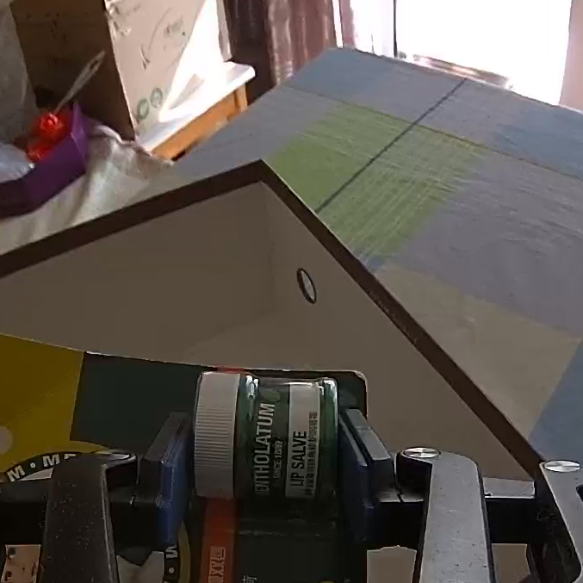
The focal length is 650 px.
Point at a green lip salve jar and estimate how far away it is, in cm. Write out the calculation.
Position in the image: (263, 435)
Edge pixels: (263, 500), (268, 377)
Apparent size = √((268 − 263)² + (500 − 377)²) = 123 px
Physical size ≈ 2.7 cm
Distance = focal length × physical size / apparent size = 650 × 2.7 / 123 = 14.3 cm
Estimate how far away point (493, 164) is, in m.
0.520
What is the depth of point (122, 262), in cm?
33.8
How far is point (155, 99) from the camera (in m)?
1.250
